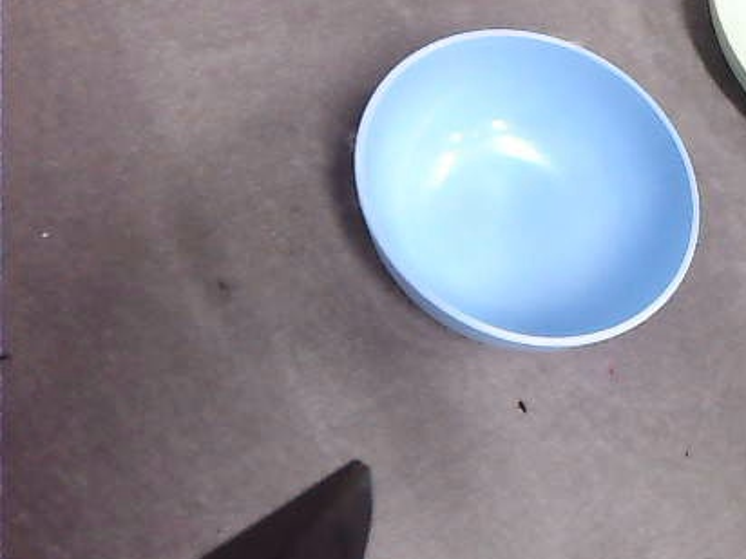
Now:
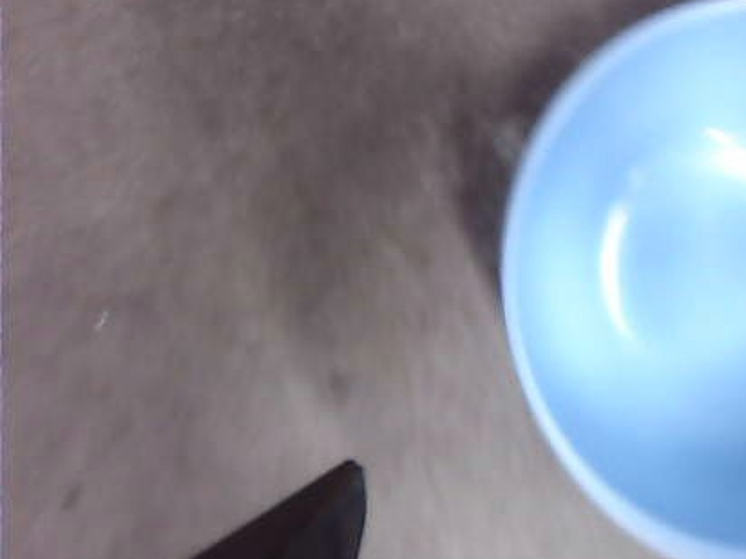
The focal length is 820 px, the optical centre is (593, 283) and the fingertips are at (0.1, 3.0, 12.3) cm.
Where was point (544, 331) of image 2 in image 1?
[387, 221]
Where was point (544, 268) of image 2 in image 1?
[382, 184]
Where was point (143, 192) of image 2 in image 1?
[87, 154]
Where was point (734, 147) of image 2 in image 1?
[512, 133]
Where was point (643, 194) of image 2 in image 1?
[451, 155]
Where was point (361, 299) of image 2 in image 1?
[244, 233]
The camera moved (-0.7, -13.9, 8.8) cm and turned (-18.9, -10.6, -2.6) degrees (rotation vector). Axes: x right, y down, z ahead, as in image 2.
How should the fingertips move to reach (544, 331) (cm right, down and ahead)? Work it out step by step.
In image 1: (387, 221)
Lens distortion: small
Corrected for the turn = (387, 221) rotated by (18.9, 10.6, 2.6) degrees = (543, -70)
Disparity in y = -70 - 331 = -401 px
Pixels from centre = -70 - 283 = -353 px
Depth = (focal length * move down - pixels from centre * move ahead) / disparity = (820 * (-13.9) - (-353) * 8.8) / (-401) = (-11398 - (-3106.4)) / (-401) = -8291.6 / (-401) = 20.7 cm
Right of the camera = (x - centre x) * depth / focal length = (544 - 593) * 20.7 / 820 = -1.2 cm
Down from the camera = (y - centre y) * depth / focal length = (331 - 283) * 20.7 / 820 = 1.2 cm
Offset = (right, down, depth) - fingertips = (-1.2, 1.2, 20.7) - (0.1, 3.0, 12.3) = (-1.3, -1.8, 8.4) cm
Between the fingers? no
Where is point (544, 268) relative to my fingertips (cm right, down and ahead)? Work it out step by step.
In image 1: (382, 184)
Lens distortion: small
Corrected for the turn = (382, 184) rotated by (18.9, 10.6, 2.6) degrees = (538, -113)
Disparity in y = -113 - 268 = -381 px
Pixels from centre = -113 - 283 = -396 px
Depth = (focal length * move down - pixels from centre * move ahead) / disparity = (820 * (-13.9) - (-396) * 8.8) / (-381) = (-11398 - (-3484.8)) / (-381) = -7913.2 / (-381) = 20.8 cm
Right of the camera = (x - centre x) * depth / focal length = (544 - 593) * 20.8 / 820 = -1.2 cm
Down from the camera = (y - centre y) * depth / focal length = (268 - 283) * 20.8 / 820 = -0.4 cm
Offset = (right, down, depth) - fingertips = (-1.2, -0.4, 20.8) - (0.1, 3.0, 12.3) = (-1.3, -3.4, 8.5) cm
Between the fingers? no
